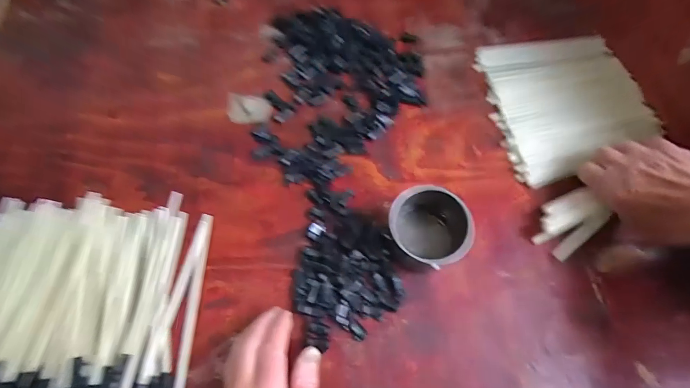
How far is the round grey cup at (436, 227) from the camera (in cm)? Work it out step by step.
Edges: (388, 227), (474, 227)
True span ≈ 9.0 cm
Apparent span = 474 - 388 = 86 px
Focal length ≈ 370 px
Depth = focal length * true span / apparent span = 370 * 9.0 / 86 = 38.7 cm
